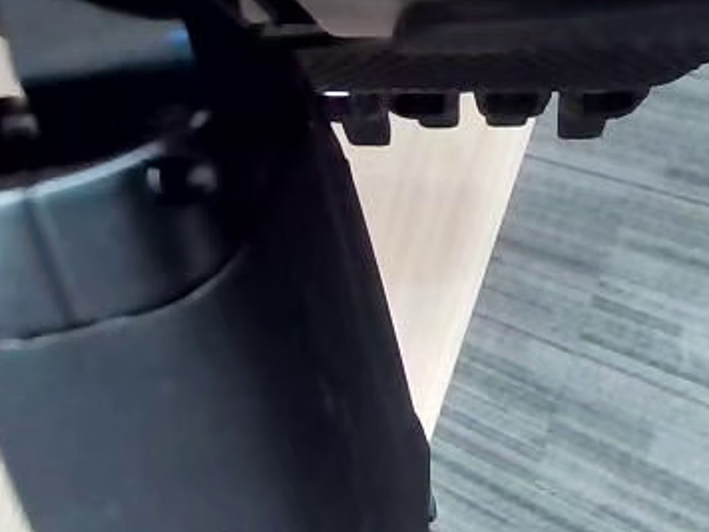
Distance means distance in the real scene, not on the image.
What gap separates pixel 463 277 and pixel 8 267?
2.099 feet

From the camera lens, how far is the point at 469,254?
663mm

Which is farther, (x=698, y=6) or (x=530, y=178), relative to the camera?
(x=530, y=178)

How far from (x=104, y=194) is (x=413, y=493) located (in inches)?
2.00

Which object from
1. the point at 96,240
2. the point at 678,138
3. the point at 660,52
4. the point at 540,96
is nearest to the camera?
the point at 96,240

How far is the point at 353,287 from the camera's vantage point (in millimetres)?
64

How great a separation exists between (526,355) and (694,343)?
16.7 centimetres

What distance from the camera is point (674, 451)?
565mm

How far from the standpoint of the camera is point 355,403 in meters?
0.06

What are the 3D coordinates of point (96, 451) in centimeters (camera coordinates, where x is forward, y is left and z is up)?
(5.2, 2.1, -1.5)

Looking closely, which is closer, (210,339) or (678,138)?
(210,339)

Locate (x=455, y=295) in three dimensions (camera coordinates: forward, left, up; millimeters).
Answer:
(669, -112, -35)

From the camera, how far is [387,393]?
0.228ft

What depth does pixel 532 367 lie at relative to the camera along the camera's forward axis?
639 millimetres

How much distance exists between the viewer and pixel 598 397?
0.60 m

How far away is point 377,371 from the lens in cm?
6.7

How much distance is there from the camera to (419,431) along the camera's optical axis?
3.35 inches

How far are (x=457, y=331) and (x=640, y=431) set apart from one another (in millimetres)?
215

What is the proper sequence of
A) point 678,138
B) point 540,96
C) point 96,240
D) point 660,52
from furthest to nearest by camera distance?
1. point 678,138
2. point 540,96
3. point 660,52
4. point 96,240

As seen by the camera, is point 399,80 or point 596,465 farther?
point 596,465

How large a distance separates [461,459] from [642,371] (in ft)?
0.72

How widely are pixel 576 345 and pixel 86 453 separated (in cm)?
62.4

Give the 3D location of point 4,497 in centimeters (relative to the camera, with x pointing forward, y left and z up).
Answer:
(27.7, 14.8, -9.8)
